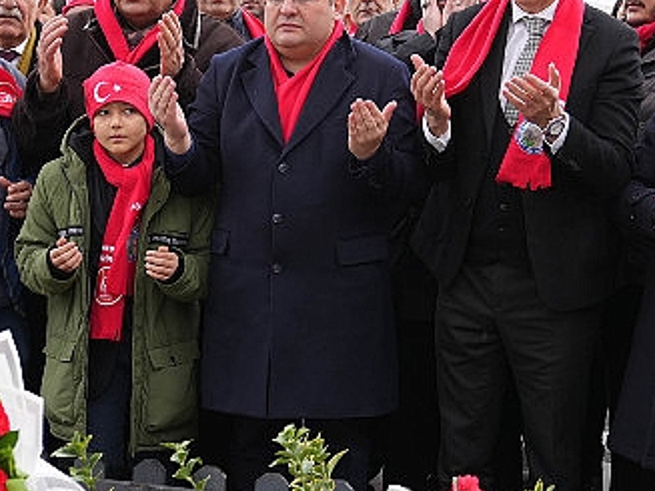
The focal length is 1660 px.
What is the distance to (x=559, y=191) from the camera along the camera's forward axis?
202 inches

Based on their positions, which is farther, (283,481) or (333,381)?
(333,381)

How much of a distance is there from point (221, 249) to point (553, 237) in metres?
1.07

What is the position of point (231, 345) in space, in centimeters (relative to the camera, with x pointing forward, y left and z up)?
(534, 31, -32)

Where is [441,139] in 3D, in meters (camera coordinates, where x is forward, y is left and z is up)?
(5.15, -0.36, 0.33)

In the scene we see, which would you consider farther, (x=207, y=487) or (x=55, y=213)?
(x=55, y=213)

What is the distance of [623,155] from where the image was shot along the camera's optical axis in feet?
16.6

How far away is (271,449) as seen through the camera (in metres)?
5.45

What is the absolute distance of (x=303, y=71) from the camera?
541 cm

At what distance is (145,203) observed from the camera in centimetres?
539

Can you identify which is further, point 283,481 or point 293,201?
point 293,201

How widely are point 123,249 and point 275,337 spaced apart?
1.86 ft

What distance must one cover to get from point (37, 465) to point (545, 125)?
207 cm

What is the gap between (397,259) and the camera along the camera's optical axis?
5.69 metres

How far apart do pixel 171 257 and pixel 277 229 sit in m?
0.34

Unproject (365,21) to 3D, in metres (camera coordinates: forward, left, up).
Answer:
(7.56, -0.17, 1.03)

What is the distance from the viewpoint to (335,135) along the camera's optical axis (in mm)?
5321

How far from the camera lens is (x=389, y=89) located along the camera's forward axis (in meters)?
5.42

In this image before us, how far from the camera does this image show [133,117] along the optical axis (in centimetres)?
538

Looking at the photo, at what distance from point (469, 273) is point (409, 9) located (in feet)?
6.09

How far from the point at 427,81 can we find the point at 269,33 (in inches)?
27.6
